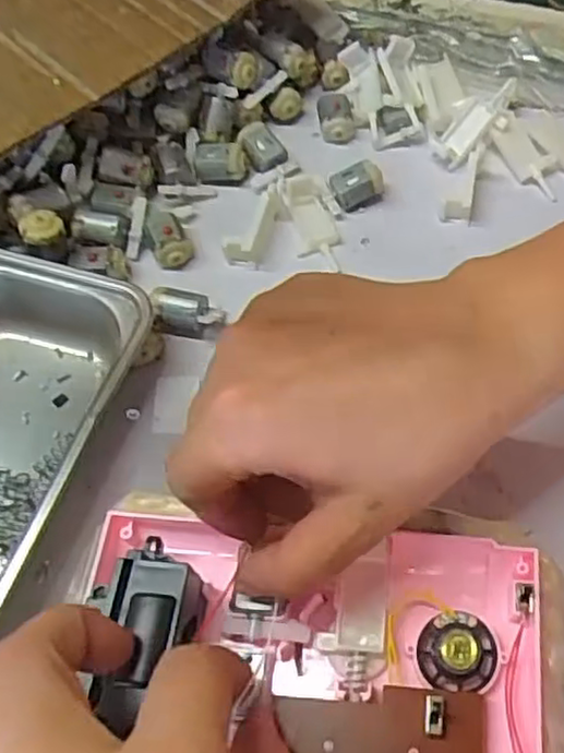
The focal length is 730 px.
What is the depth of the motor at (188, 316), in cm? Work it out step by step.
Edge pixels: (153, 307), (226, 322)
Actual span ≈ 3.7 cm
Span in pixels = √((226 − 153)² + (322 − 307)²) = 75 px
Depth = focal length × actual span / span in pixels = 730 × 3.7 / 75 = 36.0 cm
